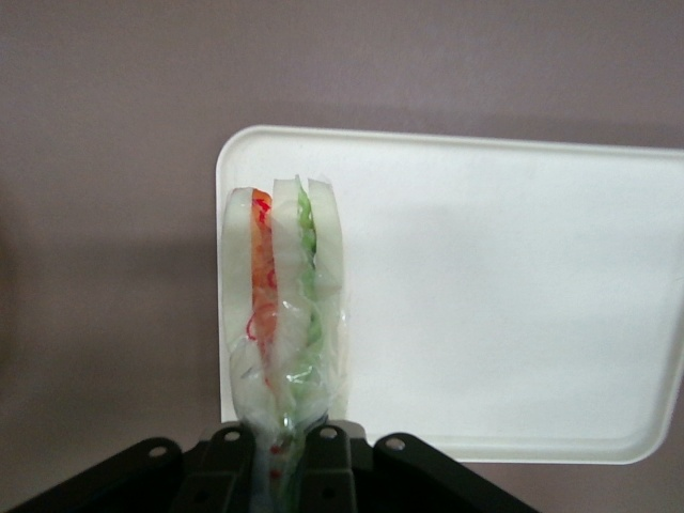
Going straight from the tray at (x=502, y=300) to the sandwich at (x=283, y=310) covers 22.7 cm.
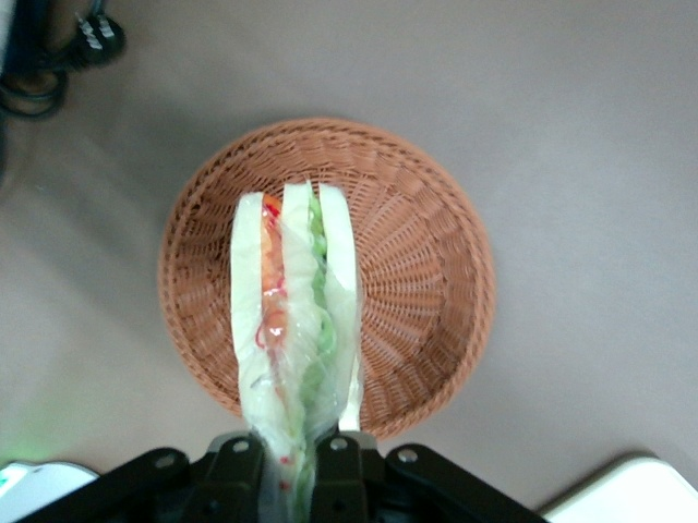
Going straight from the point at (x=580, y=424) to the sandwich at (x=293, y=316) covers 39.5 cm.
